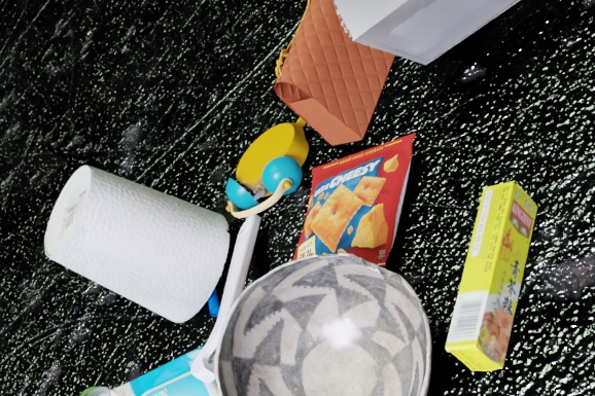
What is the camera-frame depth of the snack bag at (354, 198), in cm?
89.7
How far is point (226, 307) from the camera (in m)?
0.92
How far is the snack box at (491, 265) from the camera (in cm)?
73.2
